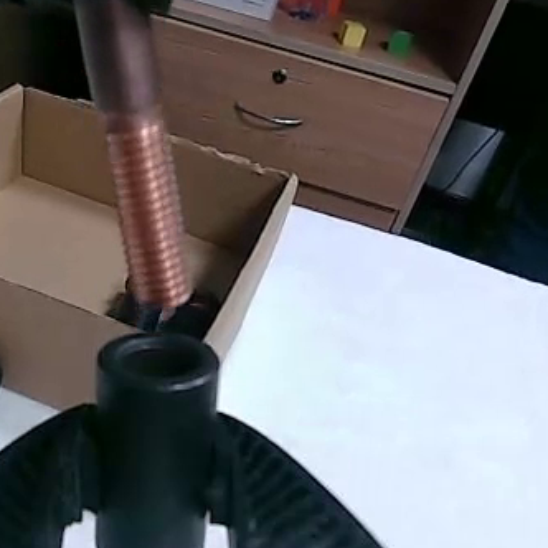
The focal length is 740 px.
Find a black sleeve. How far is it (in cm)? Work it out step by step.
Position in the image: (155, 451)
Edge pixels: (99, 453), (215, 453)
Apparent span = 215 - 99 = 116 px
Real span ≈ 2.0 cm
Depth = focal length × real span / apparent span = 740 × 2.0 / 116 = 12.8 cm
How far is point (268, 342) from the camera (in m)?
0.350
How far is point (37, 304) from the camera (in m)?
0.259
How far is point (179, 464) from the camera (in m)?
0.125
